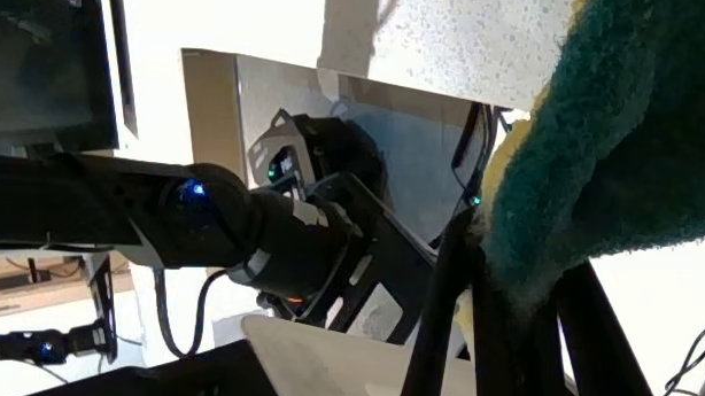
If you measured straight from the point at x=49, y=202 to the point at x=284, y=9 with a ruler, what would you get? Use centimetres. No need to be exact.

30 cm

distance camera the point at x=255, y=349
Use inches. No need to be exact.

12 in

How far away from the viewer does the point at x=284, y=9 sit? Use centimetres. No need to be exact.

73 cm

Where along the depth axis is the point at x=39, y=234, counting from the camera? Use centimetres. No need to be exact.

52 cm

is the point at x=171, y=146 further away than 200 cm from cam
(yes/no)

no

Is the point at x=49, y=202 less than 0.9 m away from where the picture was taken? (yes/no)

yes

